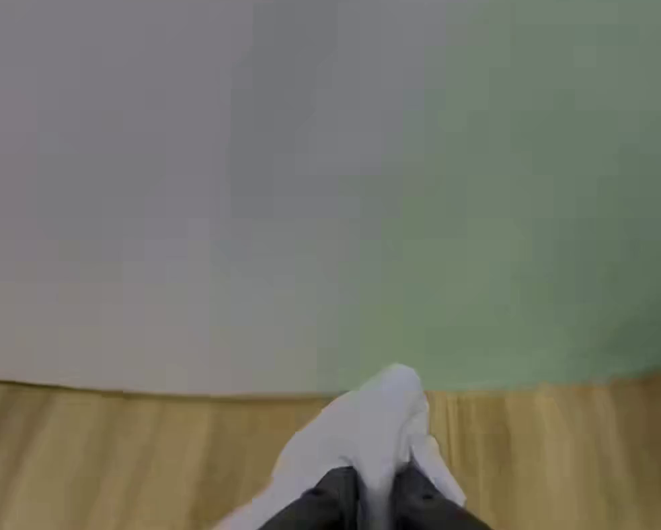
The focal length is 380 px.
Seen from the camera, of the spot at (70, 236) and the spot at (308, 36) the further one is the spot at (70, 236).
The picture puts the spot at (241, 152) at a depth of 0.197 meters.
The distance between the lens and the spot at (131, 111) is 0.190 meters.
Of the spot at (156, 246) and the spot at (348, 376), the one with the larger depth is the spot at (348, 376).
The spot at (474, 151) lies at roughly 0.180 meters from the camera.
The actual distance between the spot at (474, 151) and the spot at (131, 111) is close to 0.187 meters.
